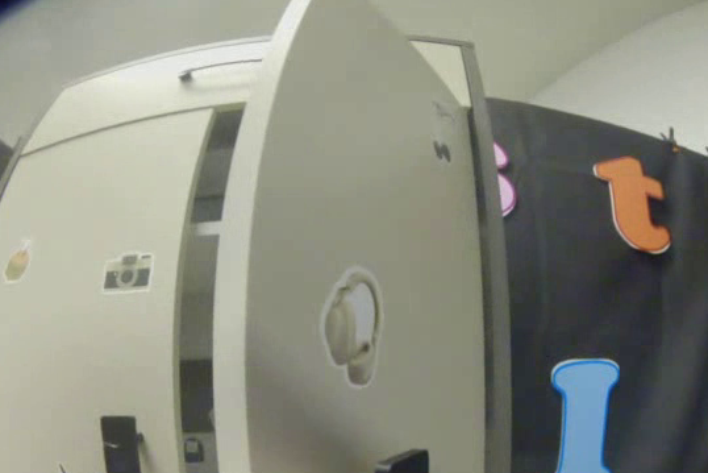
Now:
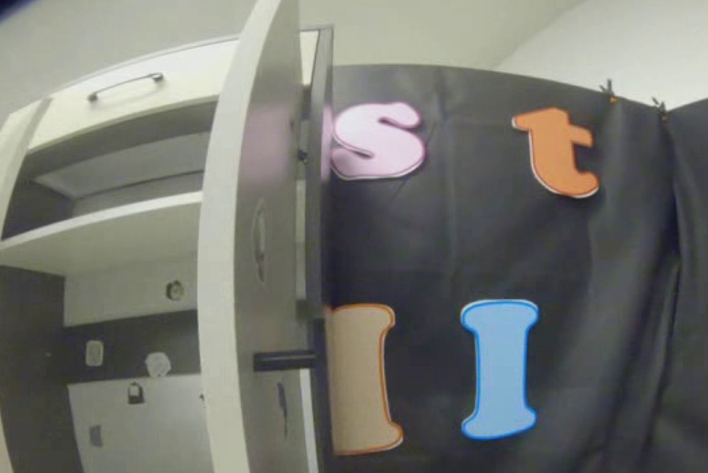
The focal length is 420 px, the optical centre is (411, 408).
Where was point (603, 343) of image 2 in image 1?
[672, 399]
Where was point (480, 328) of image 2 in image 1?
[568, 389]
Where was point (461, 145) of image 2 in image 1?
[547, 192]
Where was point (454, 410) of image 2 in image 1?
[537, 471]
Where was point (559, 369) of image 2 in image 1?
[634, 428]
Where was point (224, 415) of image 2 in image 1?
moved
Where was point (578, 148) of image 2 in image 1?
[651, 200]
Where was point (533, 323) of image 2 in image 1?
[615, 382]
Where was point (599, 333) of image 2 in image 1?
[669, 390]
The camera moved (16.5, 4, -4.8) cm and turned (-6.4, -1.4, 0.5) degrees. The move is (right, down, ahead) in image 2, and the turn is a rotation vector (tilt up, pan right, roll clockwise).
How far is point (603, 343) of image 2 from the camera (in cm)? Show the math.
Same point in image 1: (672, 399)
Lens distortion: too large to triangulate
Depth by eye ≈ 75.9 cm
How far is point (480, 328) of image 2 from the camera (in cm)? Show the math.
Same point in image 1: (568, 389)
Lens distortion: too large to triangulate
Depth by eye ≈ 73.1 cm
